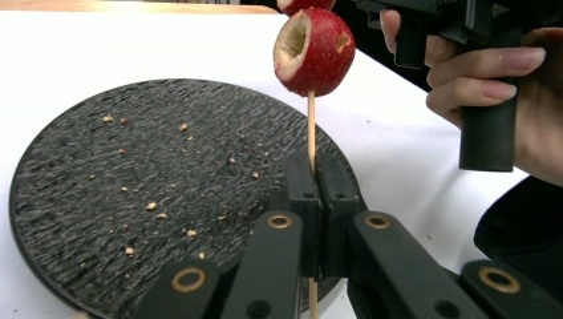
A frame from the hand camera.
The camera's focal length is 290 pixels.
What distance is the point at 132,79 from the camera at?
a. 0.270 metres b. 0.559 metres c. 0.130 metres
a.
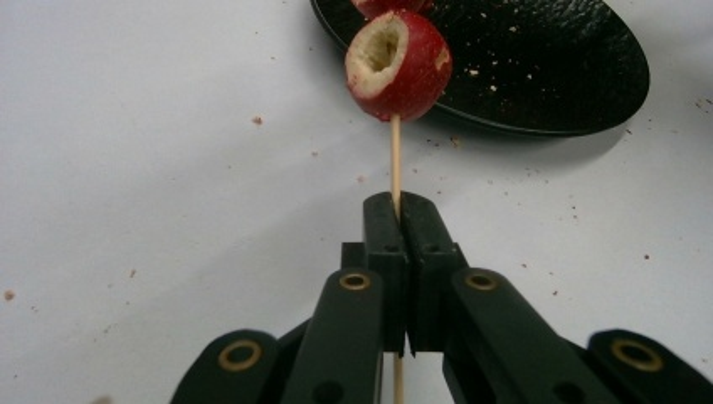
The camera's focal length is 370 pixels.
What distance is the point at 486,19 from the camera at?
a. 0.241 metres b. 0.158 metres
a.
